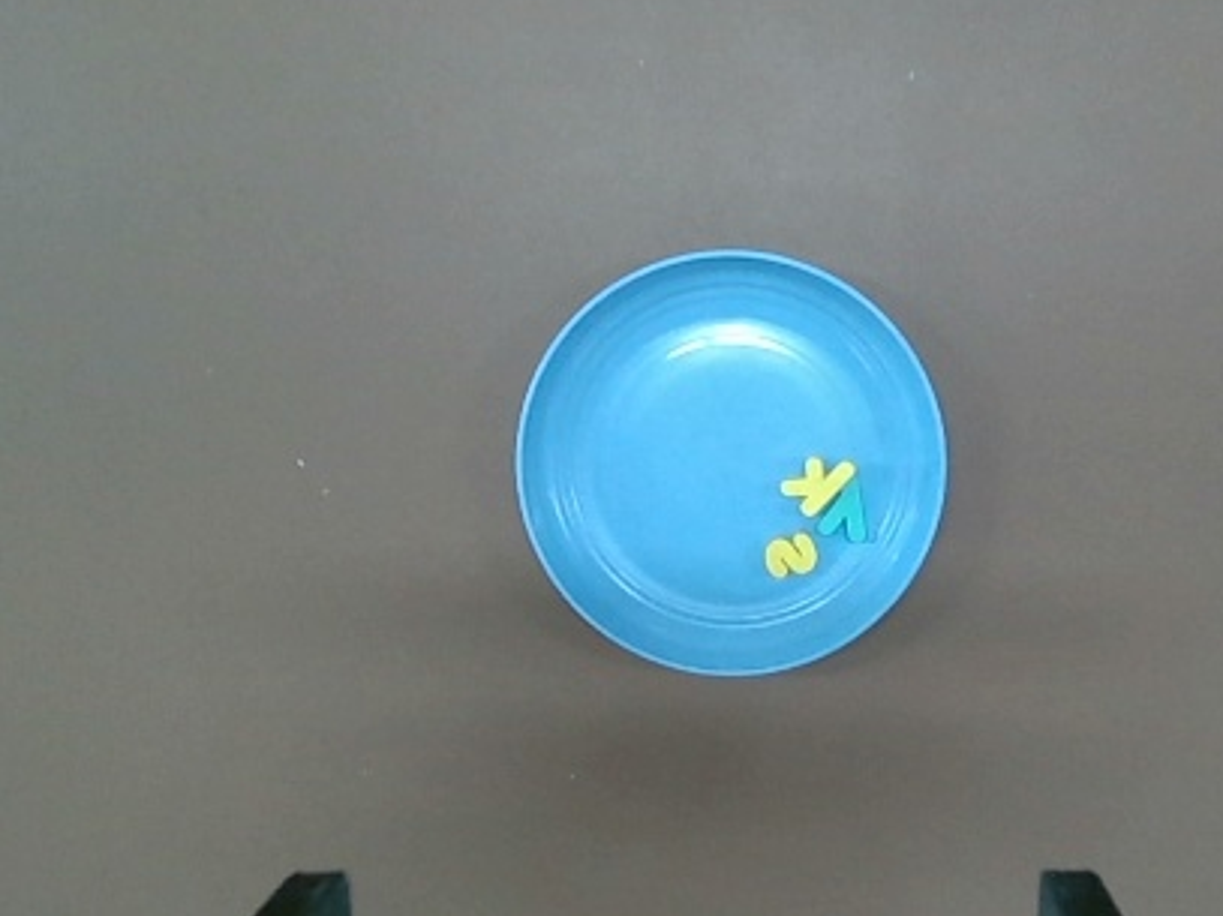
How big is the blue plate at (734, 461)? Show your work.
True size ≈ 19.5 cm
Edges: (518, 464), (945, 464)
Apparent size = 945 - 518 = 427 px
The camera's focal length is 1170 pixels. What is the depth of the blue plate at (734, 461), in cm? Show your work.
Distance = focal length · true size / apparent size = 1170 · 19.5 / 427 = 53.4 cm
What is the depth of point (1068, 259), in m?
0.548
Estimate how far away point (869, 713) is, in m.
0.573
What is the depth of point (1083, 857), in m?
0.581
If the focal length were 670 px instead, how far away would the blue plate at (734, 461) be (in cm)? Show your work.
Distance = focal length · true size / apparent size = 670 · 19.5 / 427 = 30.6 cm
